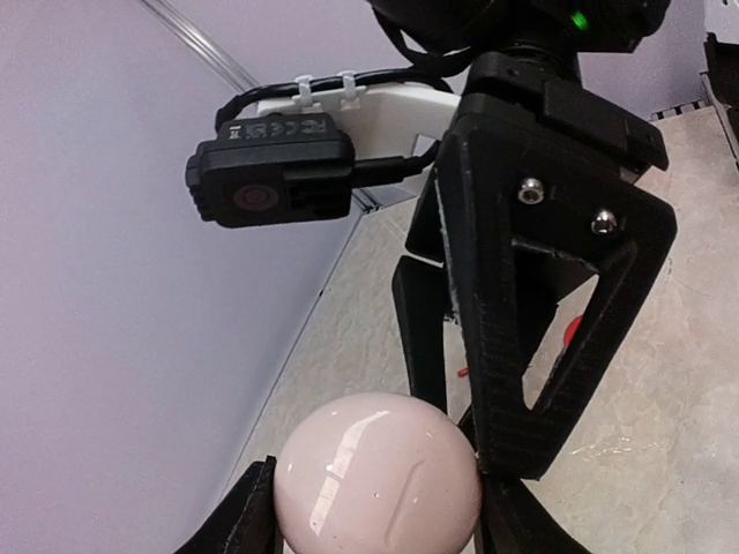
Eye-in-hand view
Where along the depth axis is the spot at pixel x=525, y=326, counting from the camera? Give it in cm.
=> Depth: 12.5 centimeters.
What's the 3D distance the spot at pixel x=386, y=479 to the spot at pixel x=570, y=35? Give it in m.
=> Just about 0.182 meters.
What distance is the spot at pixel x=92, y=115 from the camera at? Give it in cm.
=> 55.6 centimeters from the camera.
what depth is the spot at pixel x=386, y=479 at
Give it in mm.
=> Depth: 78 millimeters.
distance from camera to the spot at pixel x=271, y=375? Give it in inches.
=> Estimated at 29.0 inches.
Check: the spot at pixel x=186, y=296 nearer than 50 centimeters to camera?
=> No.
